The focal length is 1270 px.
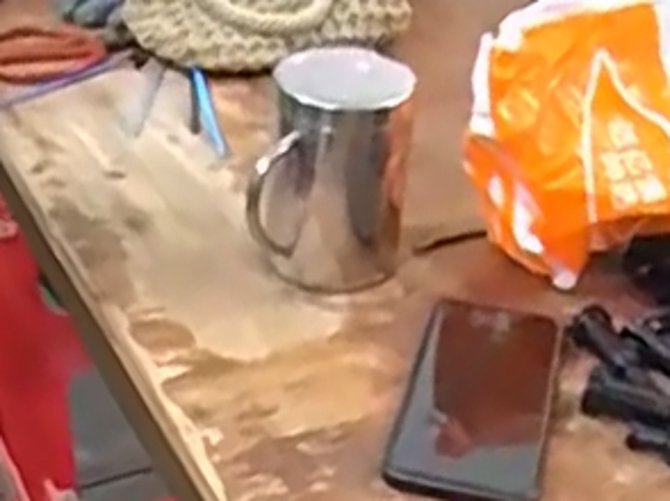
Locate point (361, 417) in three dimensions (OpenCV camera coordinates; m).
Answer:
(0.013, 0.084, 0.633)

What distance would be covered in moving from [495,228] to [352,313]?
0.104 m

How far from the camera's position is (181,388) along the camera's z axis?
2.099ft

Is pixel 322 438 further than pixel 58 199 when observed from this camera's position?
No

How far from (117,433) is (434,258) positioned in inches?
24.73

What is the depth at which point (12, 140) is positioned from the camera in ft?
2.786

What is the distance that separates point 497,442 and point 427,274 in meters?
0.116

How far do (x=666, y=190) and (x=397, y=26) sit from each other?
381 millimetres

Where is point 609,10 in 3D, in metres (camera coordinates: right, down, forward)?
(0.150, -0.131, 0.700)

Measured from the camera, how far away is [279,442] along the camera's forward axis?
2.017 feet

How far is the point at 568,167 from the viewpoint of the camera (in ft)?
2.206

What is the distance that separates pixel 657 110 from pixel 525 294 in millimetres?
135

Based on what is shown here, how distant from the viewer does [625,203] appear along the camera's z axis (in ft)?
2.219

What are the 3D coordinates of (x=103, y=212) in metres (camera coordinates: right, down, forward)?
(-0.142, -0.023, 0.785)

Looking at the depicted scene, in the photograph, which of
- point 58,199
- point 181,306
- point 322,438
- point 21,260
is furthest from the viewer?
point 21,260

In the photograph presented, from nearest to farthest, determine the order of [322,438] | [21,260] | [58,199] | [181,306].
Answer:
[322,438] < [181,306] < [58,199] < [21,260]

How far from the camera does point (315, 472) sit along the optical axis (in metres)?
0.598

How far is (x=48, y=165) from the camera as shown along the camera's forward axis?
825 millimetres

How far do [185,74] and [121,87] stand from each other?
5.0 centimetres

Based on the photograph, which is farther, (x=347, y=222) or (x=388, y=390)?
(x=347, y=222)

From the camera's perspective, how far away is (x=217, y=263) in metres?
0.751

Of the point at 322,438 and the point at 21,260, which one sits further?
the point at 21,260

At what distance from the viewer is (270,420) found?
0.625 meters
